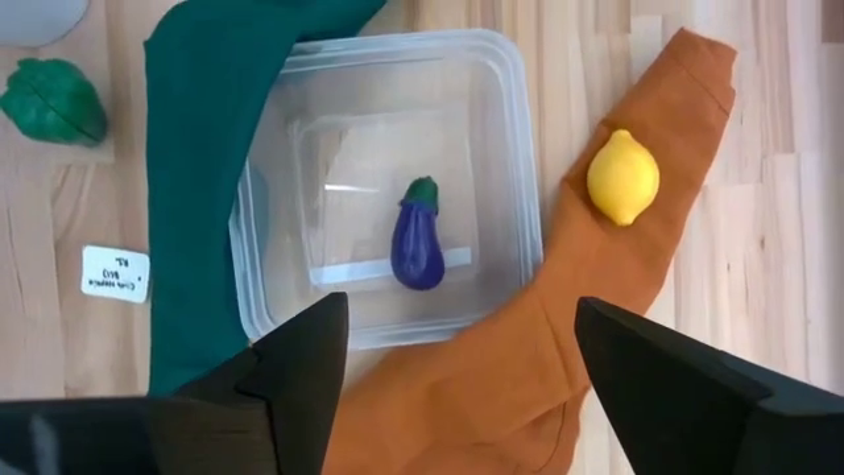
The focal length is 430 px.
Would a right-to-left scan of this photo reach the purple eggplant before the yellow lemon? Return JSON.
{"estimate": "no"}
To fix the centring error on the yellow lemon, should the camera be rotated left or right? Return JSON.
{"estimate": "right"}
